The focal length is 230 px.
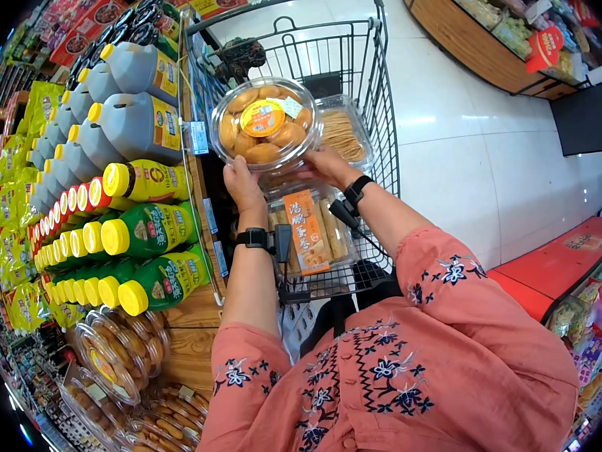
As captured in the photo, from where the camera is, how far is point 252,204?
0.410m

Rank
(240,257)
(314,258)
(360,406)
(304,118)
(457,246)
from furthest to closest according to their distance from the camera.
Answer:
(314,258) > (304,118) > (240,257) > (457,246) > (360,406)

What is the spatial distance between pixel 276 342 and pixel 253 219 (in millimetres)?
212

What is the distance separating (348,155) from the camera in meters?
0.580

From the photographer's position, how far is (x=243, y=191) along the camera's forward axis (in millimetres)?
416

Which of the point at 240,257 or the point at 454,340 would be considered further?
the point at 240,257

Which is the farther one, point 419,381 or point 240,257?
point 240,257

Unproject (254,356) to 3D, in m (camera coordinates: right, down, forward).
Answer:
(-0.063, 0.174, 0.270)

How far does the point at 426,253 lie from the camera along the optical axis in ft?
0.934

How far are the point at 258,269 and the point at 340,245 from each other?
0.889 ft

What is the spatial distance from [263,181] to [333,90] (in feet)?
1.248

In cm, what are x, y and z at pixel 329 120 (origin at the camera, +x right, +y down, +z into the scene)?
(7.7, -29.0, 58.4)

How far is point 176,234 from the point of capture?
0.398m

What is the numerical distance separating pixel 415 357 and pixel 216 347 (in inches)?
10.50

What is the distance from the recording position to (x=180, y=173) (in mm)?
437

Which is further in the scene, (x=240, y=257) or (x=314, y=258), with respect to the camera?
(x=314, y=258)

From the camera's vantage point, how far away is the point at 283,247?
1.356 ft

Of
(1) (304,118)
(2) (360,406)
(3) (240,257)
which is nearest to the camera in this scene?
(2) (360,406)

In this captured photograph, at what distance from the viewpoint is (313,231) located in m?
0.575

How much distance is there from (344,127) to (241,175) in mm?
335

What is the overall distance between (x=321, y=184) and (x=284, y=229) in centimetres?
26.4

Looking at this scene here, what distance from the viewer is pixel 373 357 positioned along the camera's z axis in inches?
8.67

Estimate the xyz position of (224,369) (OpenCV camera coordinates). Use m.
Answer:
(-0.103, 0.190, 0.254)
